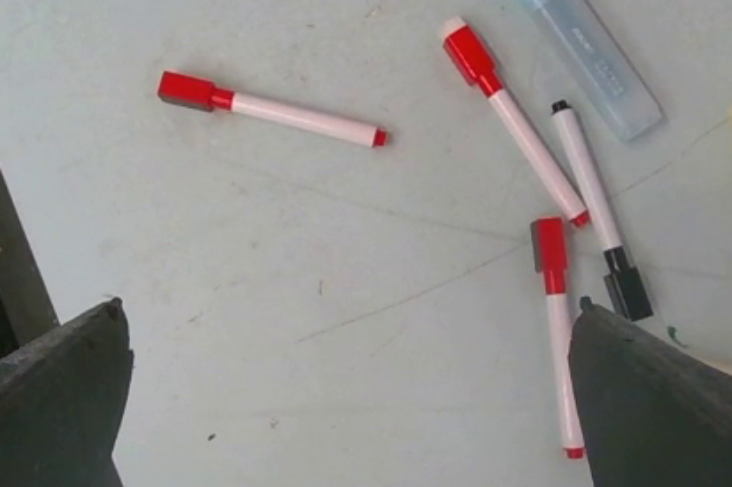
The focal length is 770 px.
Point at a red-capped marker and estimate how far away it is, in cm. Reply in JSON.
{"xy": [468, 52], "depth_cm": 34.9}
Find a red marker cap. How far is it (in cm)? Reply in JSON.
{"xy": [551, 256], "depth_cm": 33.7}
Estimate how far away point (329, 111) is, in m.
0.357
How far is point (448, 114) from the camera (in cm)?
35.7
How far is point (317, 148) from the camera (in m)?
0.355
